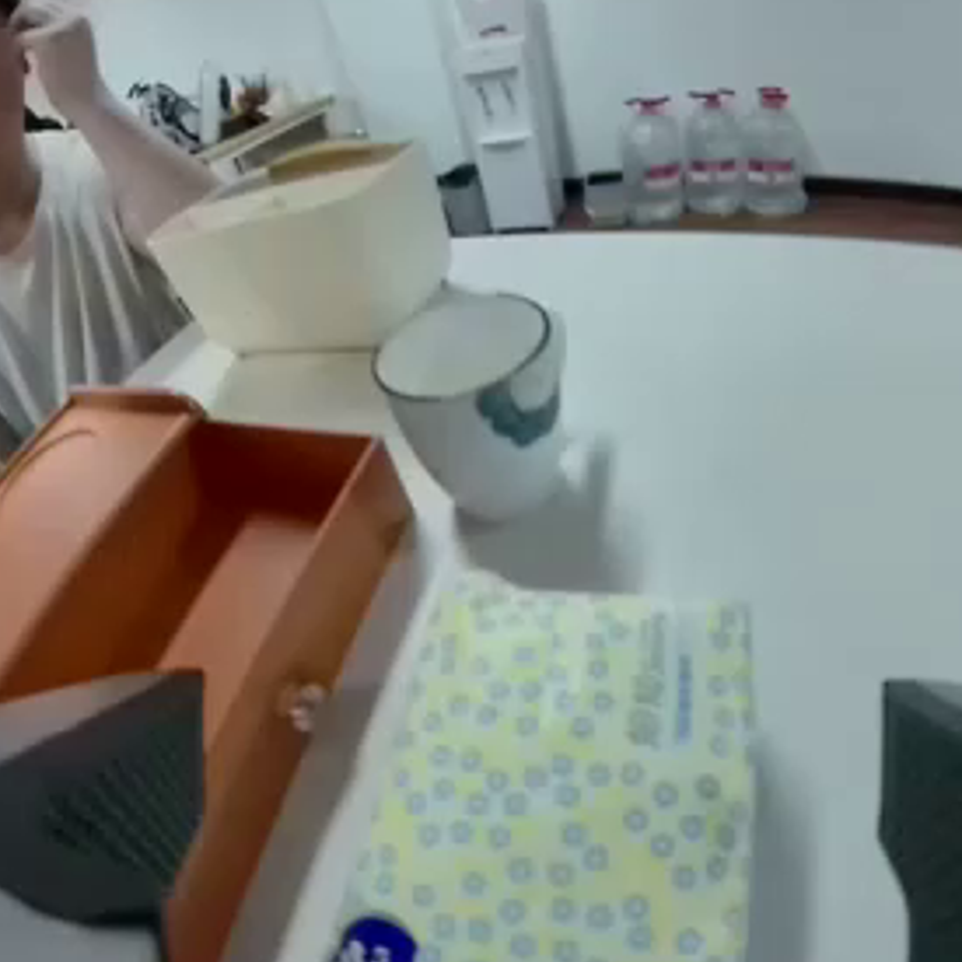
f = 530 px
<question>Please identify which of the tissue pack and the orange tray is nearest the camera.</question>
<answer>The tissue pack</answer>
<question>Compared to 3 cm, is the white cup wider?</question>
<answer>Yes</answer>
<question>how far is it the white cup @ (470, 393) to the orange tray @ (208, 522)
(Unit: centimeters)</question>
<answer>18.7 cm</answer>
